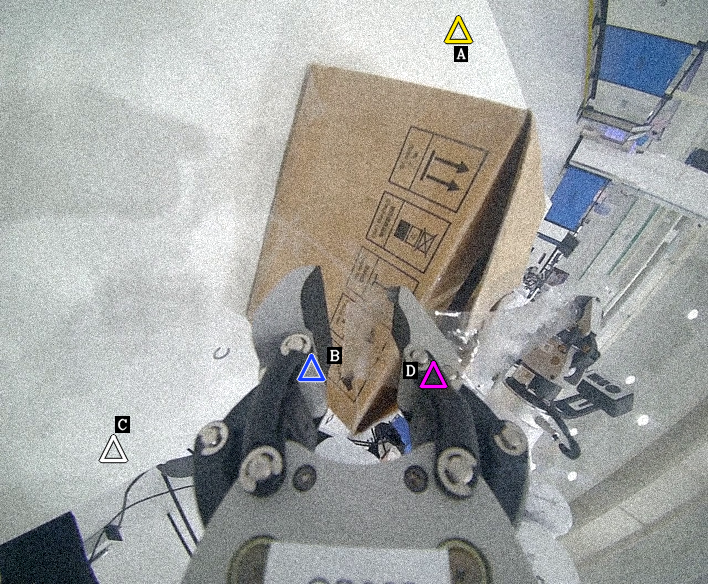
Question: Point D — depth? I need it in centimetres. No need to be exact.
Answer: 8

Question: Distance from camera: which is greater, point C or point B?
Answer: point C

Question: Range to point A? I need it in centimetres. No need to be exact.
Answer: 28

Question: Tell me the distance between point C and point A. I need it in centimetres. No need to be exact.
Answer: 57

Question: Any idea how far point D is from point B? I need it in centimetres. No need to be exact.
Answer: 4

